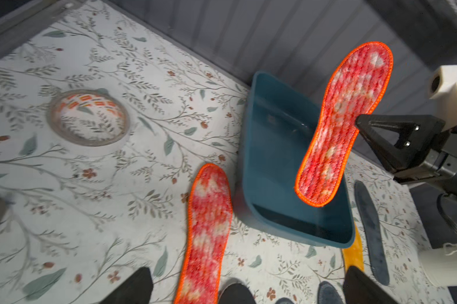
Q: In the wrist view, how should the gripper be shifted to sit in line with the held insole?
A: Correction is 12.9 cm right and 1.5 cm up.
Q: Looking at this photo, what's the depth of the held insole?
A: It's about 26.4 cm away.
